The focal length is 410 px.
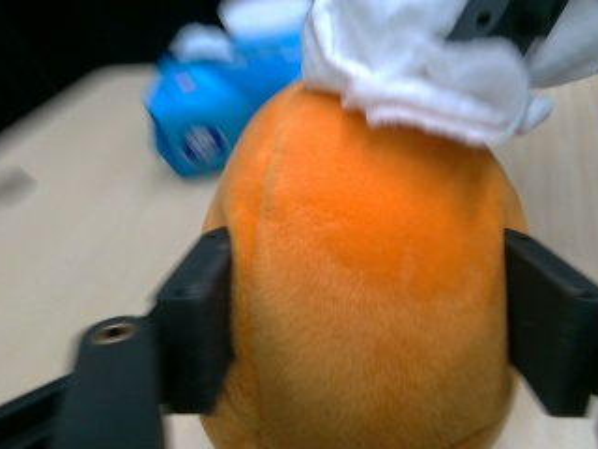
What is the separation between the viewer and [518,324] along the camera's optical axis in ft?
0.257

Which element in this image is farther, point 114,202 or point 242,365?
point 114,202

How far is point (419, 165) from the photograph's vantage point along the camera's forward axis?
8.0cm

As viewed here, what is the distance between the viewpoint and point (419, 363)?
0.072 m

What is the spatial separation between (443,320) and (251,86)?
259mm

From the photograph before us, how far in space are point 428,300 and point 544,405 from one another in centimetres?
2.8

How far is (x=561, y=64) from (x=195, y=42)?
29.4cm

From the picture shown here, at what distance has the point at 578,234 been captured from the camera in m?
0.219

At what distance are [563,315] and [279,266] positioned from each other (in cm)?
5.0

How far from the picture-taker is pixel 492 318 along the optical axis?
0.077 m

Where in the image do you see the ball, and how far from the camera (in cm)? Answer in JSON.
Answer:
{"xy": [370, 281], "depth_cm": 7.4}

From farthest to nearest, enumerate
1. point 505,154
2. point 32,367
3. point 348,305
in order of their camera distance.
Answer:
point 505,154 → point 32,367 → point 348,305

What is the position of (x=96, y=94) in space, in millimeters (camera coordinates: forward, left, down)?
(541, 261, -168)

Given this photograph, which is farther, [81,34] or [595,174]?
[81,34]

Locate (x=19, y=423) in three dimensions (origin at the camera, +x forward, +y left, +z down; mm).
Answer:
(64, 42, 30)

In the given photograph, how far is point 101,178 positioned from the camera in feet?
1.245

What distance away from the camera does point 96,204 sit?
35.1 centimetres

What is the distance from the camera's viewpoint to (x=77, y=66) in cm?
124.3
